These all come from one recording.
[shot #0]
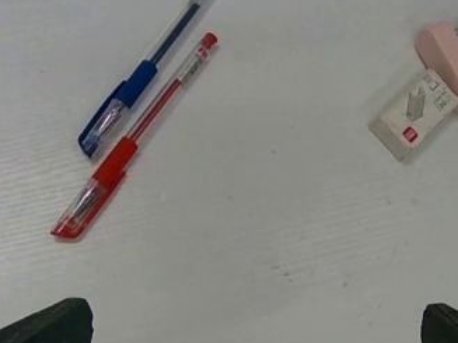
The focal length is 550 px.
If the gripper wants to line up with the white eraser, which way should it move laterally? right
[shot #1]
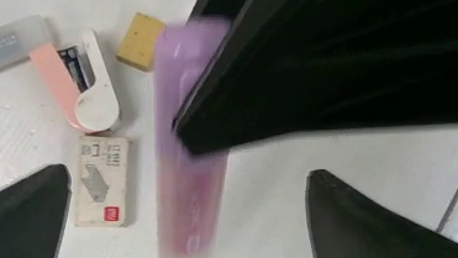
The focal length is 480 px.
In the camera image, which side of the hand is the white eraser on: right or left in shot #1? left
